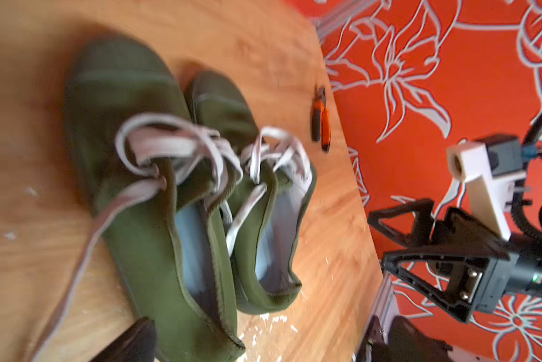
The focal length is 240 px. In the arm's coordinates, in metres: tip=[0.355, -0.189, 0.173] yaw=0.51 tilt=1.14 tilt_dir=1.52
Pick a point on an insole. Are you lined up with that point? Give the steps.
Insole: pixel (198, 260)
Going straight down, the gripper lands at: (124, 317)
Gap right in the image ≈ 0.029 m
Gap up in the image ≈ 0.039 m
Image right, in the arm's axes = (cos(yaw), sin(yaw)) = (cos(0.51), sin(0.51)) = (0.873, 0.488)
Image up, in the arm's axes = (-sin(yaw), cos(yaw)) = (-0.488, 0.873)
Move = gap right · image right + gap up · image up = 0.029 · (0.873, 0.488) + 0.039 · (-0.488, 0.873) = (0.006, 0.048) m
Target = tip + move = (0.355, -0.189) + (0.006, 0.048) = (0.361, -0.141) m
Distance to move = √(0.006² + 0.048²) = 0.048 m
Lined up (within 0.02 m)? 0.048 ≥ 0.02, so no
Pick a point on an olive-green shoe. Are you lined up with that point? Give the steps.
Olive-green shoe: pixel (165, 238)
Going straight down, the gripper lands at: (124, 317)
Gap right in the image ≈ -0.007 m (measured parallel to the ground, though from here the point appears right of the landing spot)
Gap up in the image ≈ 0.047 m
Image right, in the arm's axes = (cos(yaw), sin(yaw)) = (cos(0.51), sin(0.51)) = (0.873, 0.488)
Image up, in the arm's axes = (-sin(yaw), cos(yaw)) = (-0.488, 0.873)
Move = gap right · image right + gap up · image up = -0.007 · (0.873, 0.488) + 0.047 · (-0.488, 0.873) = (-0.029, 0.038) m
Target = tip + move = (0.355, -0.189) + (-0.029, 0.038) = (0.326, -0.151) m
Distance to move = √((-0.029)² + 0.038²) = 0.048 m
Lined up (within 0.02 m)? 0.048 ≥ 0.02, so no
